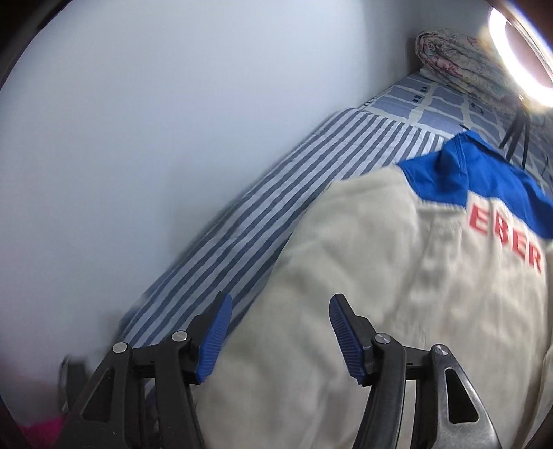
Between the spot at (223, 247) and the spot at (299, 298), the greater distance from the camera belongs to the spot at (223, 247).
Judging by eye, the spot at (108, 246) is 25 cm from the camera.
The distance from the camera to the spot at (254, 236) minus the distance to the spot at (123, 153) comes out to 11 cm.
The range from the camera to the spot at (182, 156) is 28 cm.
